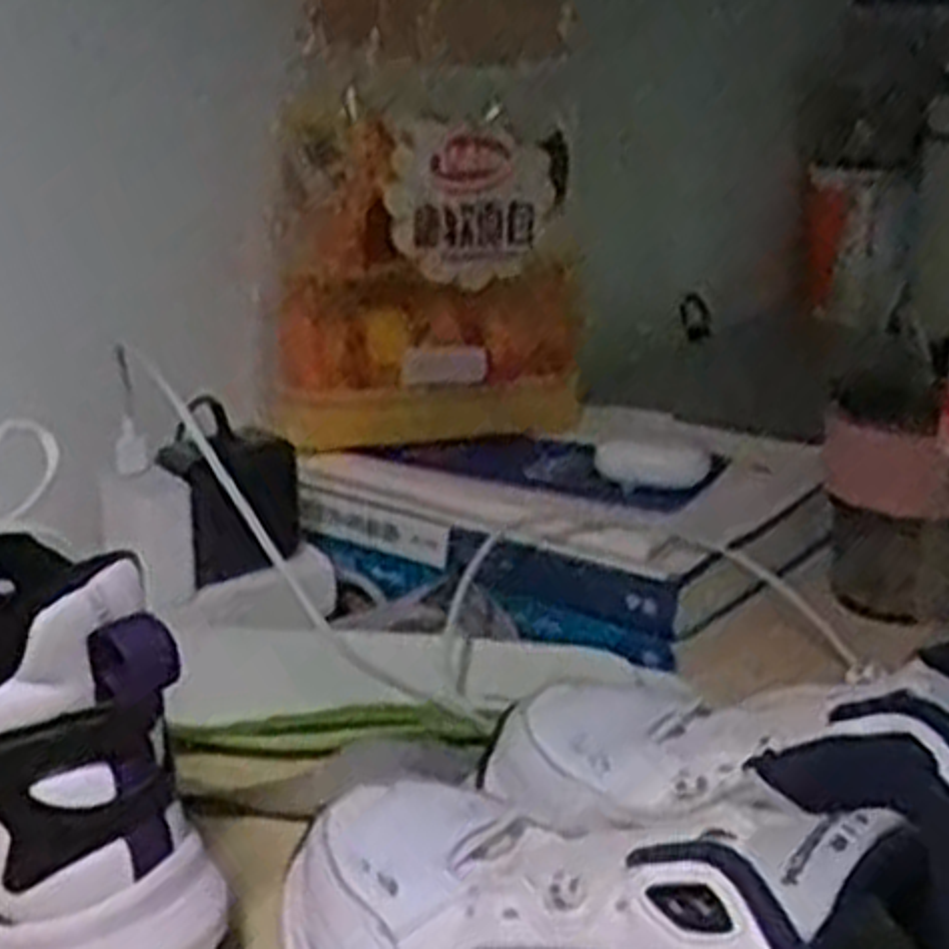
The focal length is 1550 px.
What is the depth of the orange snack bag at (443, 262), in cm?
83.1
